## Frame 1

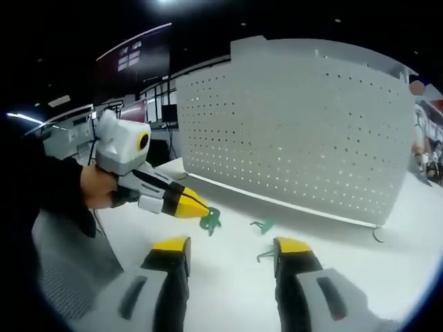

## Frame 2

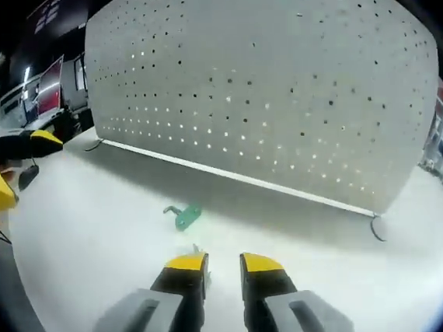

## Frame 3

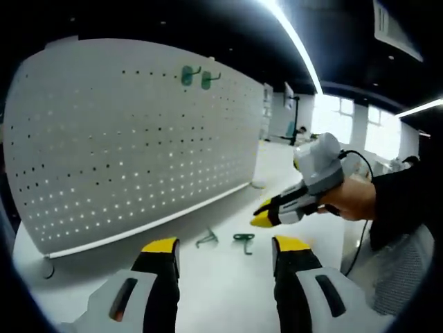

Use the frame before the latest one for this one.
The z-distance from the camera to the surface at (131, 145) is 13.0 inches.
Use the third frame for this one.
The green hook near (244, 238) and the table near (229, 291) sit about 4.8 inches from each other.
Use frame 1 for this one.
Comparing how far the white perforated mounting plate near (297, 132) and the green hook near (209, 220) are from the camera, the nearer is the green hook.
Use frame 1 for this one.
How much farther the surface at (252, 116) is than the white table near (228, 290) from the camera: 6.6 inches.
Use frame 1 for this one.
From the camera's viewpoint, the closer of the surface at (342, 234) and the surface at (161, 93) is the surface at (342, 234).
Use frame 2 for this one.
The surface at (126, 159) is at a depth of 12.1 inches.
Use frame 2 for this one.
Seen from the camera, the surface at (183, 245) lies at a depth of 6.6 inches.
